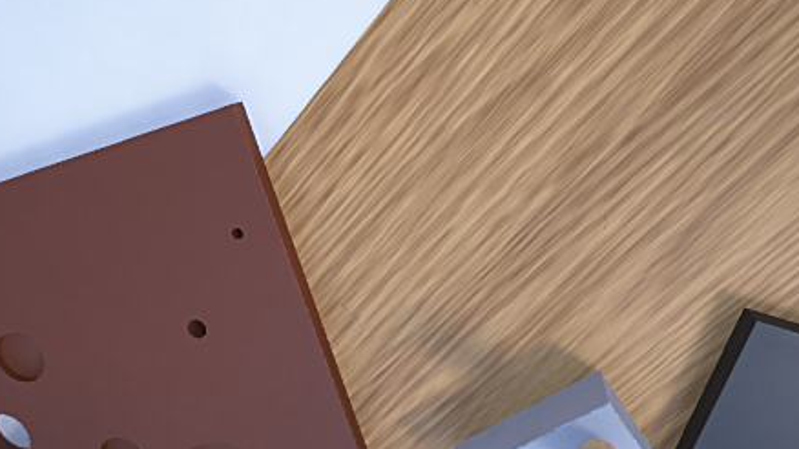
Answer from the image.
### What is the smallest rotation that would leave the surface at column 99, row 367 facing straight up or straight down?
~0°

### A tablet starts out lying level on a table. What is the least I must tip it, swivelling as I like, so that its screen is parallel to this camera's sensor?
~17°

